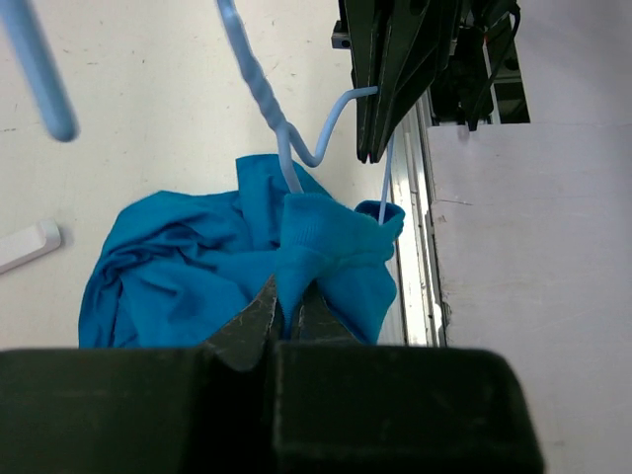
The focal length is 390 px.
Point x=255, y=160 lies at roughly 43.3 cm from the camera.
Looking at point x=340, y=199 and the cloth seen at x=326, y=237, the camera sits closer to the cloth seen at x=326, y=237.
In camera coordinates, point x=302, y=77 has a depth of 47.6 cm.
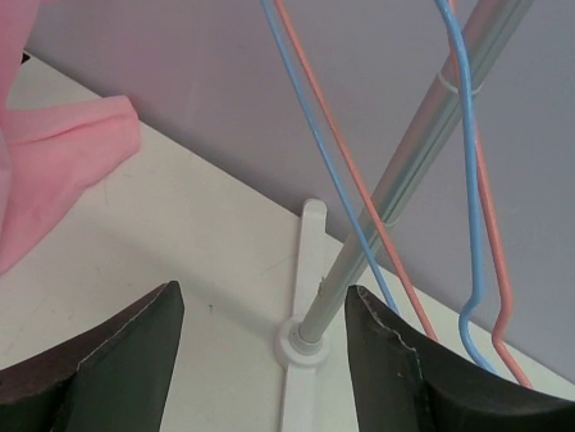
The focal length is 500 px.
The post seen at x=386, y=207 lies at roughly 31.4 cm from the camera.
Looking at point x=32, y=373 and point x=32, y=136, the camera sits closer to point x=32, y=373.
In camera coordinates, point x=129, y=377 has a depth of 9.7 cm.
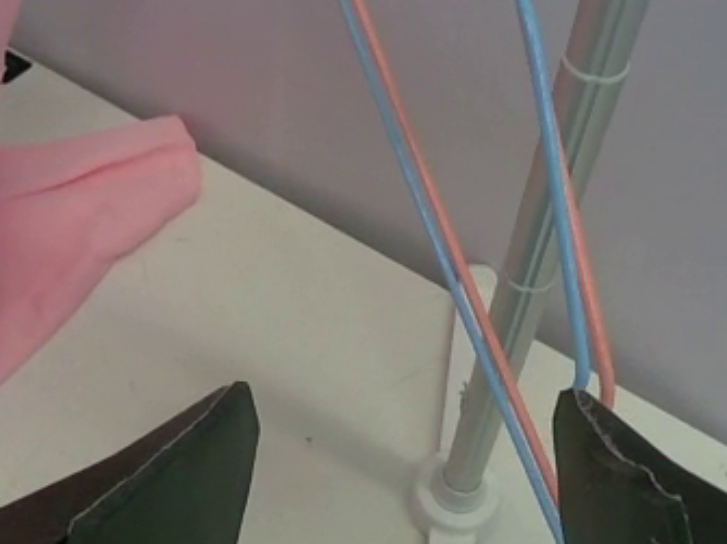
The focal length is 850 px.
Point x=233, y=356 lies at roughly 61.1 cm from the camera.
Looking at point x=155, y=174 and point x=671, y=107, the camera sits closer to point x=671, y=107.
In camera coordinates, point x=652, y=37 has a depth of 45.4 cm.
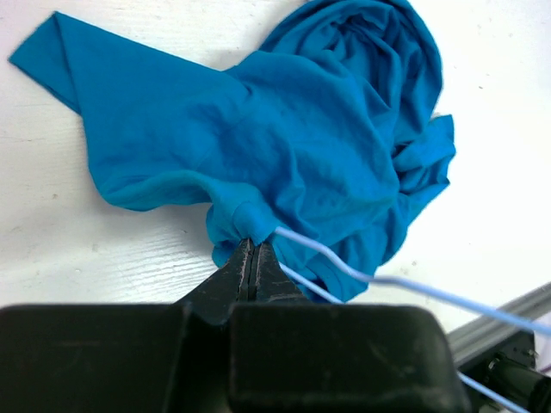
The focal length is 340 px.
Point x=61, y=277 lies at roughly 23.9 cm from the camera.
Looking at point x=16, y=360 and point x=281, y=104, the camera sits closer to point x=16, y=360.
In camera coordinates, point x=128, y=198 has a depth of 21.7 cm.
